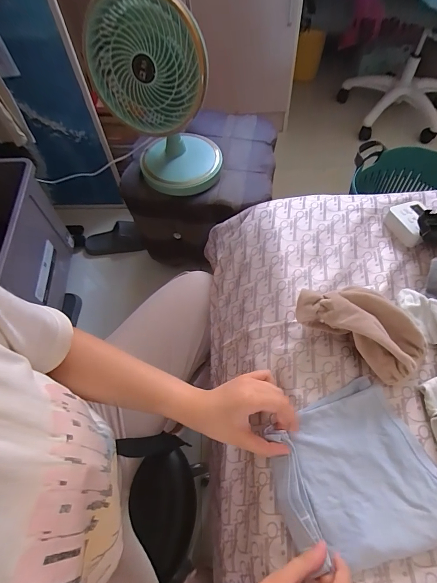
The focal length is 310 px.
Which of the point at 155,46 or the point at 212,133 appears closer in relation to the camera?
the point at 155,46

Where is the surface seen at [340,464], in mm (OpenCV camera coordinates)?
(146, 206, 332)

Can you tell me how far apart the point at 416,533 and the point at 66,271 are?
122.8cm

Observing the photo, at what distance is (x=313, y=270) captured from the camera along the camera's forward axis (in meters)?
0.485

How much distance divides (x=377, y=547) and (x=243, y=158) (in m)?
0.903

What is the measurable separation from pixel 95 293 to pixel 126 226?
0.287 meters

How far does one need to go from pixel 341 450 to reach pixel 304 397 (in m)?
0.076

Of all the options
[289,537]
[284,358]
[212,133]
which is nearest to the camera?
[289,537]

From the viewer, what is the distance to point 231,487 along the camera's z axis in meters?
0.403

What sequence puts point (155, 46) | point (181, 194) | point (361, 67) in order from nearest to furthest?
point (155, 46) → point (181, 194) → point (361, 67)

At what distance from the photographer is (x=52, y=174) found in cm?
122.8

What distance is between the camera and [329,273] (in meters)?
0.478

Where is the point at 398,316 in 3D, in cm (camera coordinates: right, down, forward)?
(23.3, 3.3, 37.6)

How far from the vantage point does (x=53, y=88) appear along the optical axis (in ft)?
3.204

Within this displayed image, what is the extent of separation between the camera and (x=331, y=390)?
382 mm

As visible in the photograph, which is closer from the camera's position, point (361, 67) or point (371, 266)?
point (371, 266)

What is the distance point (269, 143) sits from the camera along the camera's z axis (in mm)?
949

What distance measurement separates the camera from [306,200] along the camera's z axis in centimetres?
57.0

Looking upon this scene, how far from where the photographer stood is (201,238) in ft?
2.994

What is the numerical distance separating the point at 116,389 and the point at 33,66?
3.216 ft

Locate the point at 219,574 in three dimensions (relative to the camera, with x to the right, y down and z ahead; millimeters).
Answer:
(2, 480, 471)

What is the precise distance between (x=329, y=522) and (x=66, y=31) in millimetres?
1129

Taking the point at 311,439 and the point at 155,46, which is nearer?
the point at 311,439
